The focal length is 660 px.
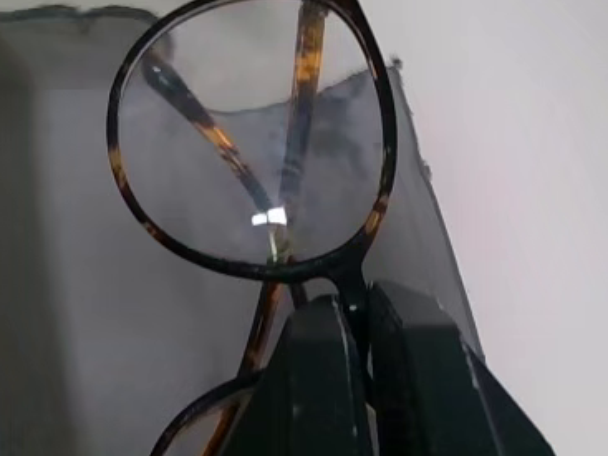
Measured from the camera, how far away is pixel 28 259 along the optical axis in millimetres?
131

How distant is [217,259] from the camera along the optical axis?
0.115 meters

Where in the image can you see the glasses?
[254,126]

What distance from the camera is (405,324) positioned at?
78 millimetres

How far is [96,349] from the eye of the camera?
0.133 meters

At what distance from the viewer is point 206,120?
127mm

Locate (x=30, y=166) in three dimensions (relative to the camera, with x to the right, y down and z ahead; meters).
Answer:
(-0.057, -0.013, 0.135)

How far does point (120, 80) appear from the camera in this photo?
120mm

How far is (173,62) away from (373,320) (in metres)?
0.067

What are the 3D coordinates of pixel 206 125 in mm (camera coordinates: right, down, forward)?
(-19, -20, 127)

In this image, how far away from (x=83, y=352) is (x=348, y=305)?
65 mm

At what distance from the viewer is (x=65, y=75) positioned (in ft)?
0.474

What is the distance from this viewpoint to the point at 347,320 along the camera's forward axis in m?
0.092
